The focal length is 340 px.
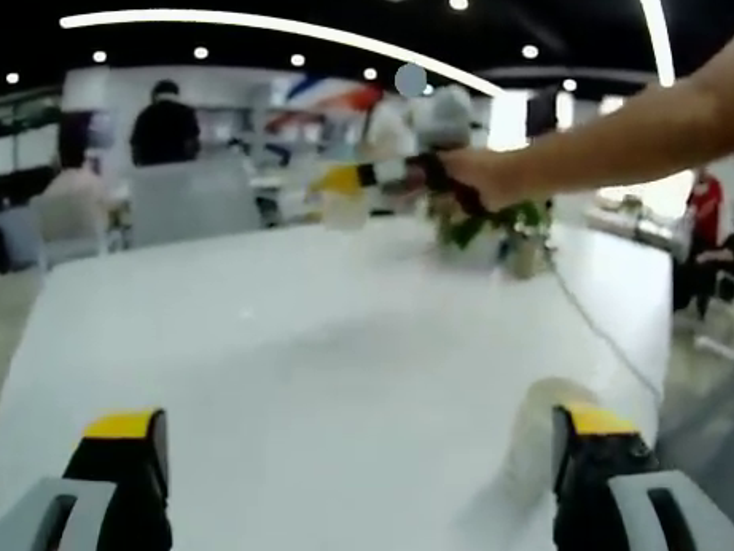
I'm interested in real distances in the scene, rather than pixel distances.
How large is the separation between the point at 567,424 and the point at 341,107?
617.1cm

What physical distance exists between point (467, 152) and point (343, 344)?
1.051 feet

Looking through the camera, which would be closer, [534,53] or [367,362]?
[367,362]

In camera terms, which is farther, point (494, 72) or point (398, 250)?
point (494, 72)

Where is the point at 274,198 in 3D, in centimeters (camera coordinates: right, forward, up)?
(-77.4, 273.7, 65.0)

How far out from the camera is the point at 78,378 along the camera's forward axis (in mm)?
325

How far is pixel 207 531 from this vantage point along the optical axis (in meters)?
0.195

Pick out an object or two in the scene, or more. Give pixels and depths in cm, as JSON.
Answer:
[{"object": "cup", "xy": [341, 199], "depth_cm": 38.8}, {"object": "potted plant", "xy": [495, 223], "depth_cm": 83.0}, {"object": "table", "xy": [285, 354], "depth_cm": 46.4}]

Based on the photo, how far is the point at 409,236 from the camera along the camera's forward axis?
1189 mm

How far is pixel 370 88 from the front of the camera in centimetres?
566.6

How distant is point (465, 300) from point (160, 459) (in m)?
0.657

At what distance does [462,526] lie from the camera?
0.731 ft

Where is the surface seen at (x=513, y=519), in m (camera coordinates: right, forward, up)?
(0.133, 0.222, -0.217)

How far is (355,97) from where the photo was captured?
556.8cm

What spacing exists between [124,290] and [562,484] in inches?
30.94

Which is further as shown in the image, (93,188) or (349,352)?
(93,188)

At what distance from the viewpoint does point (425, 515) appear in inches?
9.31

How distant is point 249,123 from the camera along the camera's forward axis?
463.2 centimetres
